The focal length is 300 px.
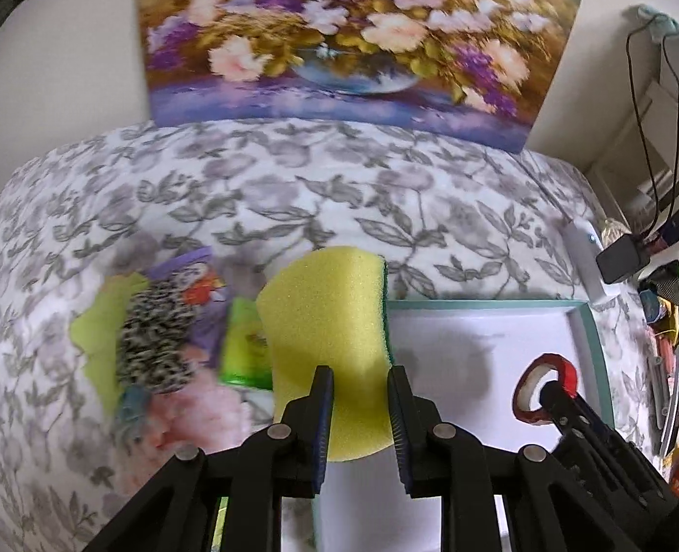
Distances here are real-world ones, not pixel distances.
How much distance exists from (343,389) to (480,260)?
241 mm

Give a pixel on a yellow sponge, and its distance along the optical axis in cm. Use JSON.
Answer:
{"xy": [328, 334], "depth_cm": 12.2}

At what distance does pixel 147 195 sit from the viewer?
1.004 ft

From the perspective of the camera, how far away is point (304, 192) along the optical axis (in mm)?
302

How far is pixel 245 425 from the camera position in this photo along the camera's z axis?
0.200 m

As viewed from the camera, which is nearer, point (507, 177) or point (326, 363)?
point (326, 363)

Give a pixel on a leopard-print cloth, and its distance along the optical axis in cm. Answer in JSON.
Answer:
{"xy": [157, 334], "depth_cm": 18.0}

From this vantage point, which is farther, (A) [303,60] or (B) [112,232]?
(A) [303,60]

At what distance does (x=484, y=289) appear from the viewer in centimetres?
27.6

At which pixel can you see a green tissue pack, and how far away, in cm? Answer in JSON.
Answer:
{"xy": [242, 349], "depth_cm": 19.7}

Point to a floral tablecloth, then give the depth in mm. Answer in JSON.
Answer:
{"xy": [308, 192], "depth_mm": 303}

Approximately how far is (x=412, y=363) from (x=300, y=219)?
174 millimetres

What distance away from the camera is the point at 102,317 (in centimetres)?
20.8

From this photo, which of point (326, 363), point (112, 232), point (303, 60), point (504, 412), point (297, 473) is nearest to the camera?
point (297, 473)

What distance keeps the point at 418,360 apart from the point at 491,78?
387 mm

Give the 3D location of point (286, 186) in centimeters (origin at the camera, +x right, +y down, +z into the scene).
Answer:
(-5.5, -9.3, 30.0)

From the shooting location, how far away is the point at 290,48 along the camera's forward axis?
30.5 cm

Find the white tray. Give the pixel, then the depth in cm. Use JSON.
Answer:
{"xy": [480, 307], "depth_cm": 24.2}

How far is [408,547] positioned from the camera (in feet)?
0.511

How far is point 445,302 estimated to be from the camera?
0.234 metres

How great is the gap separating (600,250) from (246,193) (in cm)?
44.4

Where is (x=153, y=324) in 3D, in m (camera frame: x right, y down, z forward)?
(-0.131, 0.031, 0.180)

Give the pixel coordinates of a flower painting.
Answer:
[358, 35]
